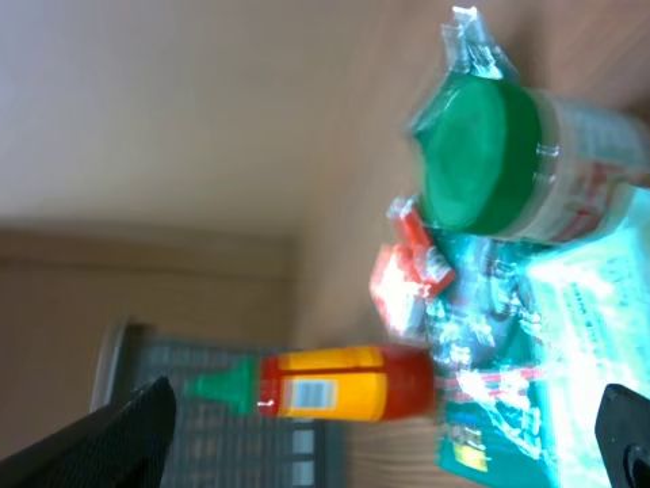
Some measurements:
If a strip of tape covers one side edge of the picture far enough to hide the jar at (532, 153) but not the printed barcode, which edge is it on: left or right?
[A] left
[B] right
B
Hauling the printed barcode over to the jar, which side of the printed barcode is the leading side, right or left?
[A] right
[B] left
A
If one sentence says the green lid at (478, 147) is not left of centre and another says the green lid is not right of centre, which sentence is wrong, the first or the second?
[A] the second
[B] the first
A
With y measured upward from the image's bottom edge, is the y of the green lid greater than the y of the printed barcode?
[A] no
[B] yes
B
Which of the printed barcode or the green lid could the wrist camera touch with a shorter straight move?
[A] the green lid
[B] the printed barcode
A
